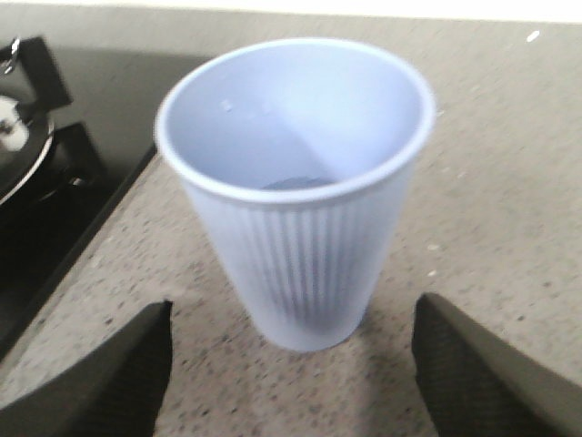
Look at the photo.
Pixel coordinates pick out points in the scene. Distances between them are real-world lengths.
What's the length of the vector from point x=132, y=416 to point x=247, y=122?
4.3 inches.
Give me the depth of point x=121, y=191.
10.6 inches.
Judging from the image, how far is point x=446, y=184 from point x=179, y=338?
6.6 inches.
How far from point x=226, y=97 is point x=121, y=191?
5.4 inches.
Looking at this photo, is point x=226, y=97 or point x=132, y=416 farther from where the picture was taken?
Point x=226, y=97.
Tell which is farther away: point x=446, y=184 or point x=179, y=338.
Point x=446, y=184.
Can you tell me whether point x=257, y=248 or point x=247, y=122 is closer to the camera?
Point x=257, y=248.
